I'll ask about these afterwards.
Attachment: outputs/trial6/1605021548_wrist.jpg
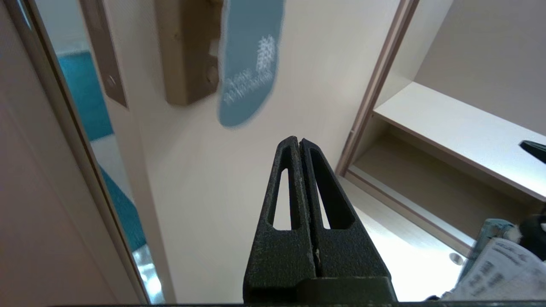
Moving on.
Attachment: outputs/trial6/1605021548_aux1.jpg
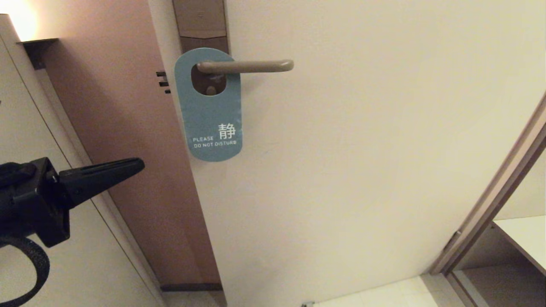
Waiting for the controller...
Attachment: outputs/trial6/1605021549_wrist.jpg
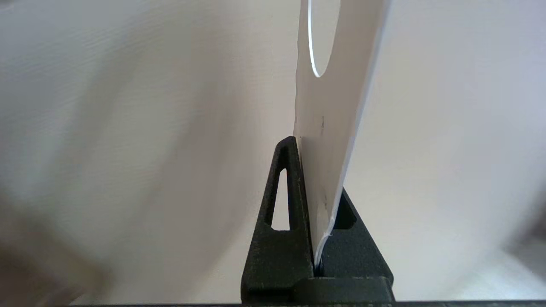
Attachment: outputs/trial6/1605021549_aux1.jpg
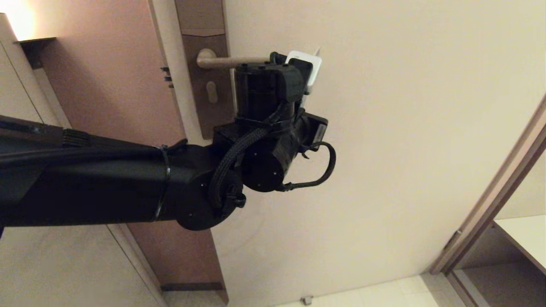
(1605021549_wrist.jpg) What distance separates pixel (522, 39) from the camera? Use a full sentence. Relative to the camera, pixel (522, 39) sits at a depth of 0.290m.
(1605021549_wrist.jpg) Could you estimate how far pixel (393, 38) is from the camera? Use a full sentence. As far as I can tell, pixel (393, 38) is 0.208m from the camera.
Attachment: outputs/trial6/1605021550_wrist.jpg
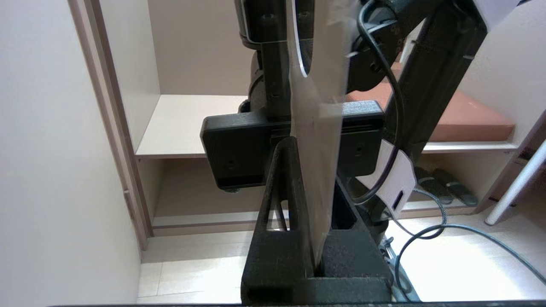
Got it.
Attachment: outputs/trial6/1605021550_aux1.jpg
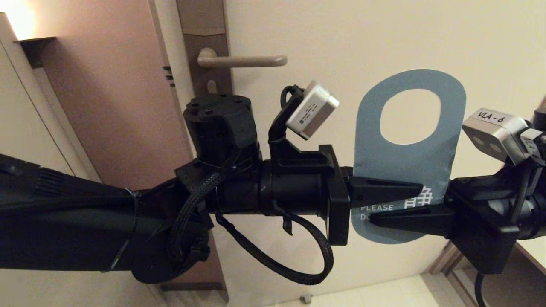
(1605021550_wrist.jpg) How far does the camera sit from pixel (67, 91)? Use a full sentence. In camera coordinates, pixel (67, 91) has a depth of 0.528m.
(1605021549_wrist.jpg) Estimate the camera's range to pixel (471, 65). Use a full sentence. Looking through the camera, pixel (471, 65) is about 0.271m away.
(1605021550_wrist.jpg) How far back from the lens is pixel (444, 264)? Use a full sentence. The depth at pixel (444, 264) is 1.078m.
